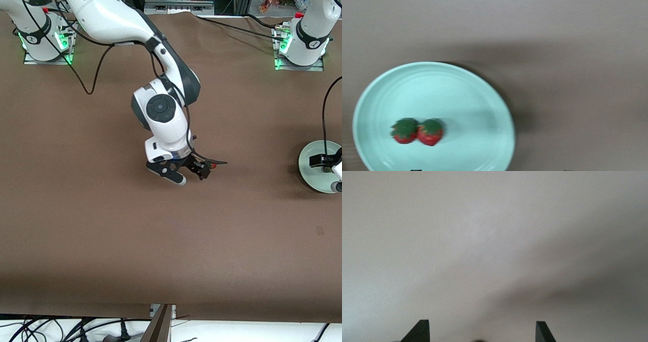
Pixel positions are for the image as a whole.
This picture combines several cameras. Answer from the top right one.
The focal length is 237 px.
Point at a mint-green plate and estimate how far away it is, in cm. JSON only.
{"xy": [463, 97], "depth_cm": 30.0}
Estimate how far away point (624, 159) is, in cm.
34.0
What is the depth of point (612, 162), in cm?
34.1
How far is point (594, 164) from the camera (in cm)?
34.2
